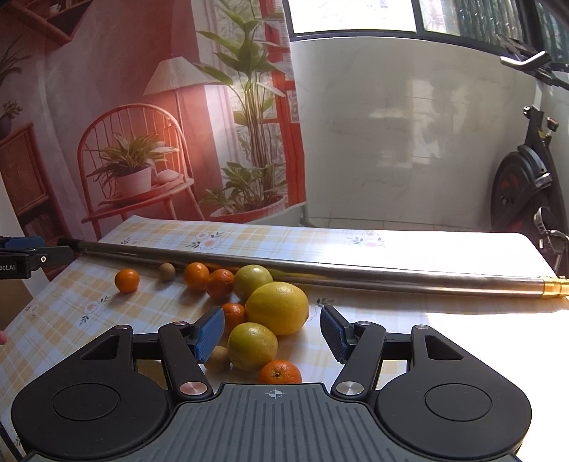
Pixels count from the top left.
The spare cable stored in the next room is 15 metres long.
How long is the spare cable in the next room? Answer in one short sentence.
The spare cable is 15 metres long.

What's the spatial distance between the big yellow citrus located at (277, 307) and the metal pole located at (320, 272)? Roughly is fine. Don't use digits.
four inches

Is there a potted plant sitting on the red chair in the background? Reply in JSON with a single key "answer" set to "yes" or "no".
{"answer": "yes"}

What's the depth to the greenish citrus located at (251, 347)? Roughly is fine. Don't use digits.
nine inches

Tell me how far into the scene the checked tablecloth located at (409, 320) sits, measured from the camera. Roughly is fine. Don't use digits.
ten inches

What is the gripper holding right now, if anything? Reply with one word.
Nothing

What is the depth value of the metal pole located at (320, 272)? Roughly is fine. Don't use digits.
twelve inches

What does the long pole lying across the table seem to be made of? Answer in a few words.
Shiny metal

